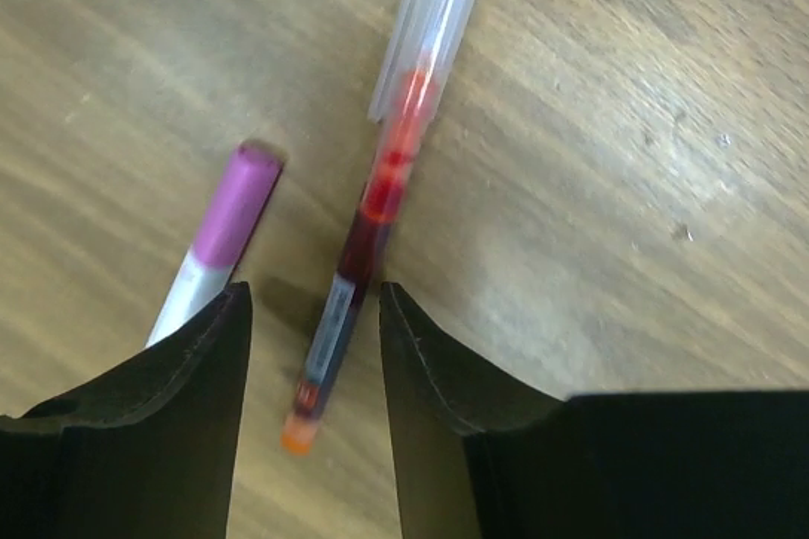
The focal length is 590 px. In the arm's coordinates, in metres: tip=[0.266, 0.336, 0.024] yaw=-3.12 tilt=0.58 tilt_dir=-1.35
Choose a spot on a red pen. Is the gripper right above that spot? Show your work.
Red pen: at (379, 201)
Spot straight below the gripper: (318, 283)
Gap right in the picture ≈ 0.017 m
Gap up in the picture ≈ 0.026 m
Picture right, in the arm's axes = (cos(yaw), sin(yaw)) = (cos(-3.12), sin(-3.12)) = (-1.000, -0.022)
Picture up, in the arm's axes = (-sin(yaw), cos(yaw)) = (0.022, -1.000)
Move = gap right × picture right + gap up × picture up = 0.017 × (-1.000, -0.022) + 0.026 × (0.022, -1.000) = (-0.016, -0.026) m
Target = tip + move = (0.266, 0.336) + (-0.016, -0.026) = (0.250, 0.310) m
Distance to move = √((-0.016)² + (-0.026)²) = 0.031 m
Lined up (within 0.02 m)? 0.031 ≥ 0.02, so no
